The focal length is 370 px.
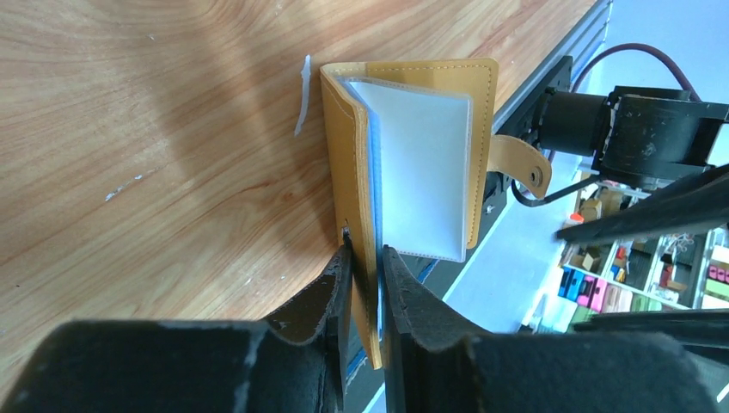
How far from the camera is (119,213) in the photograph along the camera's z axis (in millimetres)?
117

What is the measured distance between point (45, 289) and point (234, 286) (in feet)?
0.213

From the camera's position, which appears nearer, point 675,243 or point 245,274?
point 245,274

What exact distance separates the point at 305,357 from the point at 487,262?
0.419 metres

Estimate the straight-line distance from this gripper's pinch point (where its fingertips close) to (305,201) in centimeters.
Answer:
4.8

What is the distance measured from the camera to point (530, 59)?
35.8 centimetres

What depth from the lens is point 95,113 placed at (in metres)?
0.104

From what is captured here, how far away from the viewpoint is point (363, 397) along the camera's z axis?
27.9 cm

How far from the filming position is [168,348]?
32mm

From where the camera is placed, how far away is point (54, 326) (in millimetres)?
112

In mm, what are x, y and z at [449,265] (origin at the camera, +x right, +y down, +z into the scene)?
(71, 50, 338)

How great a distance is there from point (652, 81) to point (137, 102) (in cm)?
73.2

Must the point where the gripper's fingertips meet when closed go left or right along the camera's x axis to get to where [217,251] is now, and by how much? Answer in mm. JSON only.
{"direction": "left", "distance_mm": 60}

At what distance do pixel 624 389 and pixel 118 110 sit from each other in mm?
131

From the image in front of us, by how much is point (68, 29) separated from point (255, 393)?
0.370 ft

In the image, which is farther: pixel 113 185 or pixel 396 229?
pixel 396 229

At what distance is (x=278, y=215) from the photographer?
168 mm

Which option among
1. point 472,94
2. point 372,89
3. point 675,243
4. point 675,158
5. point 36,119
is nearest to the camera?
point 36,119

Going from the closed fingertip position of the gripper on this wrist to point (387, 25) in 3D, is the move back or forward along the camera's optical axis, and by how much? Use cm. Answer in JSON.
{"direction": "forward", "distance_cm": 3.8}

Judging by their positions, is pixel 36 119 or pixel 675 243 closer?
pixel 36 119

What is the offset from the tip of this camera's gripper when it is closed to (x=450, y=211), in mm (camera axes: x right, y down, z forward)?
(35, -17, 10)

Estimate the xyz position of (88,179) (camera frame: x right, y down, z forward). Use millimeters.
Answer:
(-83, -9, 108)

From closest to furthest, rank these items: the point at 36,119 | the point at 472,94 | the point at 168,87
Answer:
the point at 36,119
the point at 168,87
the point at 472,94

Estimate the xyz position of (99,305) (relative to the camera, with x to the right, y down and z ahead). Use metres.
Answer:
(-0.089, 0.031, 0.120)

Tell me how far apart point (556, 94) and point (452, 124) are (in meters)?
0.305

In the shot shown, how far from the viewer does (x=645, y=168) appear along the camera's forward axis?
0.322 metres

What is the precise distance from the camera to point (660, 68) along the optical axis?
57.5 cm
